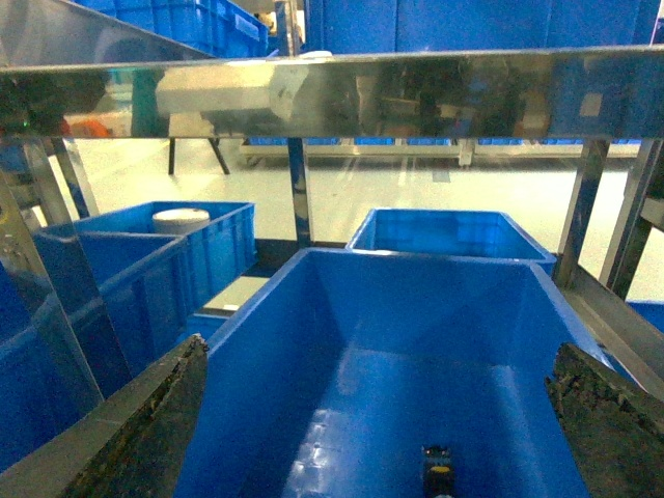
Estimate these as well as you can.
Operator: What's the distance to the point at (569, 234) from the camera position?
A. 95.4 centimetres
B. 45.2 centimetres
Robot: A. 95.4 centimetres
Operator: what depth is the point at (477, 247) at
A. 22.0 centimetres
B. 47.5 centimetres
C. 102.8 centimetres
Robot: C. 102.8 centimetres
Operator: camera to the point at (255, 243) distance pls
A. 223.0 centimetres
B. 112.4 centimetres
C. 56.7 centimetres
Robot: B. 112.4 centimetres
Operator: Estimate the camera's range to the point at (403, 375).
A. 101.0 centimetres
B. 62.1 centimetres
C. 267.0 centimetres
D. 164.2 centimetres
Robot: B. 62.1 centimetres
